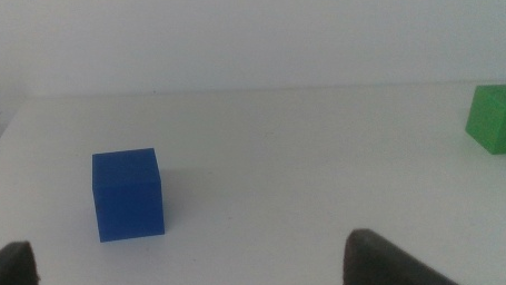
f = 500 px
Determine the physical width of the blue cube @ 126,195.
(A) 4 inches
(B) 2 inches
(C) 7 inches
B
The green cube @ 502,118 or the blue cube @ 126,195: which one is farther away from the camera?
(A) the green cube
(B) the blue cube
A
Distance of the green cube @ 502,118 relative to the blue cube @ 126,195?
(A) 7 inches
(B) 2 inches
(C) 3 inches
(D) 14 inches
D
